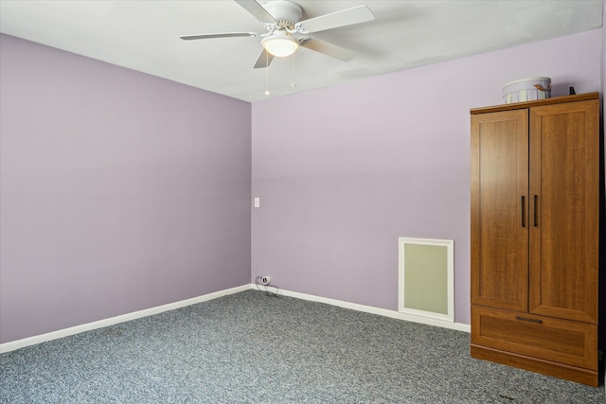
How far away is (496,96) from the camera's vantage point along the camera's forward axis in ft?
10.3

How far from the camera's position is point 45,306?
306 cm

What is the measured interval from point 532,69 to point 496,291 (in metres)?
1.80

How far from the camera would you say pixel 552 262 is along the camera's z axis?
7.98ft

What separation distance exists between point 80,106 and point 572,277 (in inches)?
157

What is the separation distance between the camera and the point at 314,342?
3061 millimetres

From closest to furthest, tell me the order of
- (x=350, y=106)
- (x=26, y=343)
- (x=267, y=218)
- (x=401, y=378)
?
(x=401, y=378), (x=26, y=343), (x=350, y=106), (x=267, y=218)

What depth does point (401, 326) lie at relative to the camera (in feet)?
11.2

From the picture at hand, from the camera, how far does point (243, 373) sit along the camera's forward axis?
8.24 feet

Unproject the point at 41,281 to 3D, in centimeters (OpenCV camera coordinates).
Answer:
(-213, 65, 304)

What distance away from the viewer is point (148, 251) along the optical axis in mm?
3797

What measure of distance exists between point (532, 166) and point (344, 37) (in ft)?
5.41

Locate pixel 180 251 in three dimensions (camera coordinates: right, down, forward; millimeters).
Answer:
(-1347, 541, 4102)

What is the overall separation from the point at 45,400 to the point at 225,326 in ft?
4.91

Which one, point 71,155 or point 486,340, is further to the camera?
point 71,155

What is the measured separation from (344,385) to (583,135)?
7.10 feet

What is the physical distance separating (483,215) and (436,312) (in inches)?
47.2

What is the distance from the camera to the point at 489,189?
8.73ft

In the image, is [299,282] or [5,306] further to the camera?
[299,282]

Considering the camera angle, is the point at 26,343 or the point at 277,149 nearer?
the point at 26,343

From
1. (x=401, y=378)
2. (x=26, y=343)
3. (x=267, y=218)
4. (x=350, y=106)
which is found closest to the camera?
(x=401, y=378)

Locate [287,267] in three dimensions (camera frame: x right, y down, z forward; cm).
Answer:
(-19, 80, 457)

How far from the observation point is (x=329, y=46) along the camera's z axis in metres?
2.63
